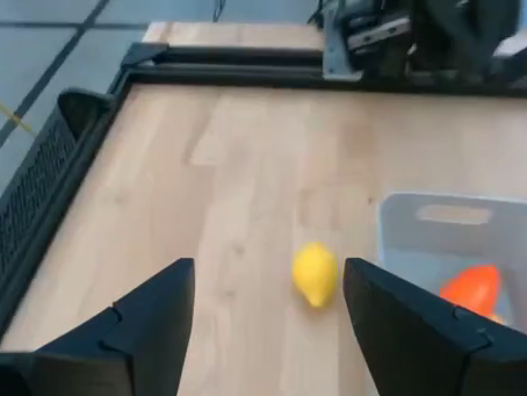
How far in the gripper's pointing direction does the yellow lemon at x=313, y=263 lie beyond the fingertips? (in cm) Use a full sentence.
In the pointing direction, the distance still to close between the jaws and the yellow lemon at x=313, y=263 is 19.6 cm.
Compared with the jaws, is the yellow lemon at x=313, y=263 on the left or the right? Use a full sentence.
To center on the yellow lemon at x=313, y=263, the arm must translate right.
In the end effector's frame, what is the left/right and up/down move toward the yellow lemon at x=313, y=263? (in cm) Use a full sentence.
To line the gripper up with the yellow lemon at x=313, y=263 in its own frame, it should move 5.4 cm right and 9.7 cm down.
